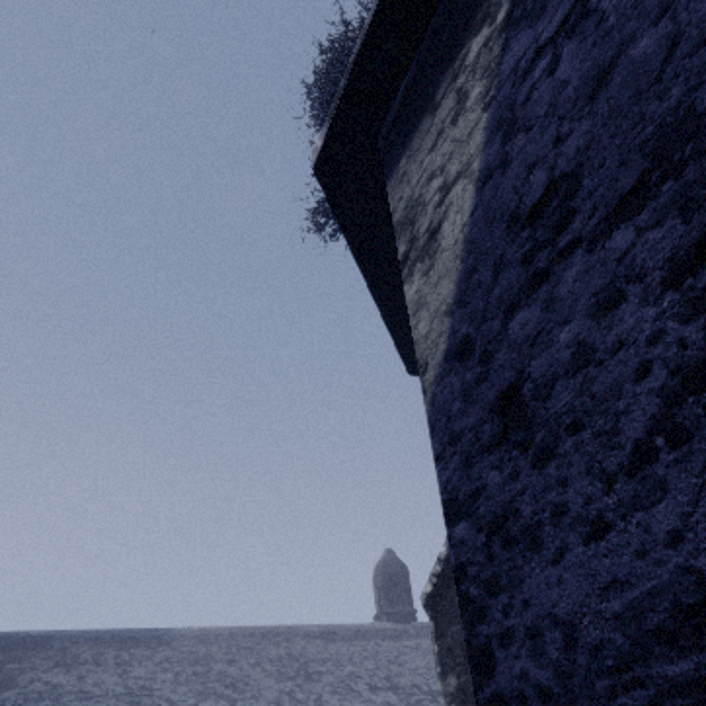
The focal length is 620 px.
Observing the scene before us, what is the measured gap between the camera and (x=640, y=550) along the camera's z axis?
2.35 meters

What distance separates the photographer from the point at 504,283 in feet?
11.9

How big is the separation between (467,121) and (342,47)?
182cm

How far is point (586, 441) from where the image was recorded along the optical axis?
2760 millimetres

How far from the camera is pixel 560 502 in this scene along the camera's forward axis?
9.30 feet

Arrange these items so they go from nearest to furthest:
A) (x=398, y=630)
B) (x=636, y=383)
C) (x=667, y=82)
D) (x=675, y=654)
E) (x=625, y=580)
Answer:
(x=675, y=654)
(x=625, y=580)
(x=636, y=383)
(x=667, y=82)
(x=398, y=630)

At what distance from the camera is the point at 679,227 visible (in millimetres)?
2517

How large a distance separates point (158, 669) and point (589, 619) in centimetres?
2472

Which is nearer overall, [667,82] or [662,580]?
[662,580]

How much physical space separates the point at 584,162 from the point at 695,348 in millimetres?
1253

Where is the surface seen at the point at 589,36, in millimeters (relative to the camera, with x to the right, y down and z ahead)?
(1215, -1568, 3323)

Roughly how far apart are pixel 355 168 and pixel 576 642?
4678 mm

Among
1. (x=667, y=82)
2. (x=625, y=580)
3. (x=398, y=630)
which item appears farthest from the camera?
(x=398, y=630)

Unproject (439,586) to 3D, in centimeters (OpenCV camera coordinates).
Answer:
(102, 271, 684)

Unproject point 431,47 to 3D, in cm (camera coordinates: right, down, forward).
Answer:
(65, -231, 519)

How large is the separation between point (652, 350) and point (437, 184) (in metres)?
2.54

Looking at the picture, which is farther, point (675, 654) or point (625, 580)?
point (625, 580)

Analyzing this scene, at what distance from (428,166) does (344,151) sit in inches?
48.7

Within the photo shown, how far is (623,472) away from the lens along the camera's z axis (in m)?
2.52

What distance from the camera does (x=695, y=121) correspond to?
8.40 feet

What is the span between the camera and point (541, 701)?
268cm

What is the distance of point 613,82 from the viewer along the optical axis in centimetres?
308
